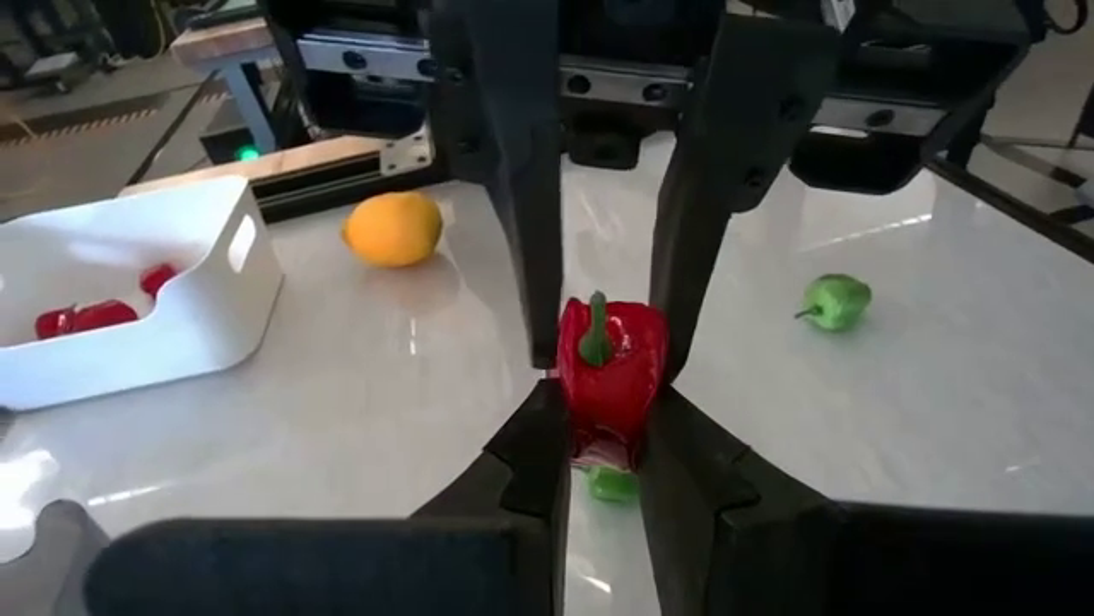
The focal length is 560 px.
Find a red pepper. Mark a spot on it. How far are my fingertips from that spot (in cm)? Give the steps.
Where the fingertips would meet: pixel (602, 410), depth ≈ 11.0 cm
Red pepper: pixel (609, 368), depth ≈ 9.6 cm
Ahead = object depth - fingertip depth = 9.6 - 11.0 = -1.4 cm
Right of the fingertips ≈ 0.0 cm
Down from the fingertips ≈ -0.9 cm
Straight-line distance = √(ahead² + right² + down²) = √((-1.4)² + 0.0² + (-0.9)²) = 1.7 cm
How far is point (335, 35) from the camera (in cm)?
13.8
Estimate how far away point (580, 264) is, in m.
0.412
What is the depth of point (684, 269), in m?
0.122
